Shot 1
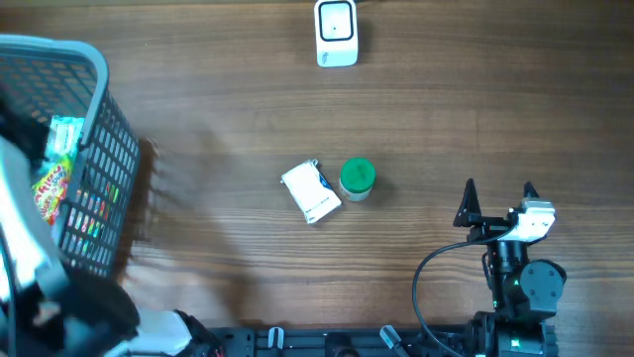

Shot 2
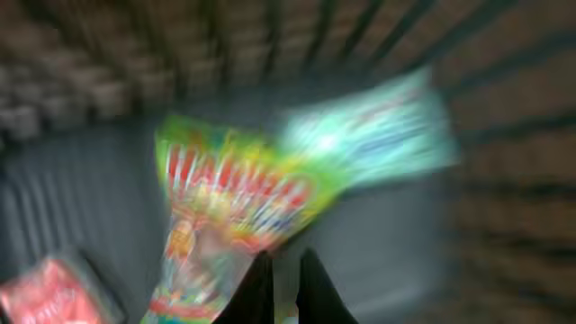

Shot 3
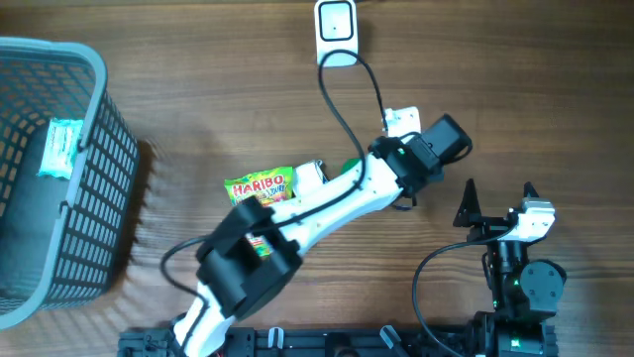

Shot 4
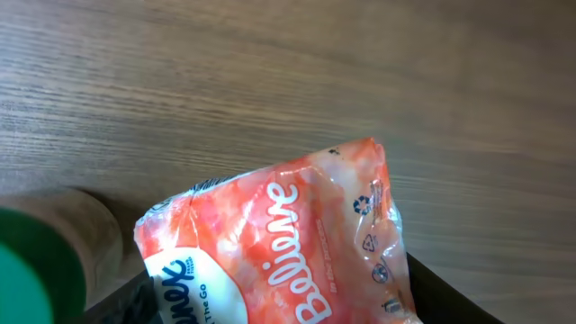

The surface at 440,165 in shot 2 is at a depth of 9.2 inches.
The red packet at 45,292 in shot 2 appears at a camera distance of 8.2 inches.
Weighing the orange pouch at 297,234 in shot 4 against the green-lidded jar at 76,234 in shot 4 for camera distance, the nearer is the orange pouch.
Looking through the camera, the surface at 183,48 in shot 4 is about 6.8 inches away.
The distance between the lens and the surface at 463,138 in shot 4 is 9.2 inches.
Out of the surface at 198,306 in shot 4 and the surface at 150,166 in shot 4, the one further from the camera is the surface at 150,166 in shot 4.
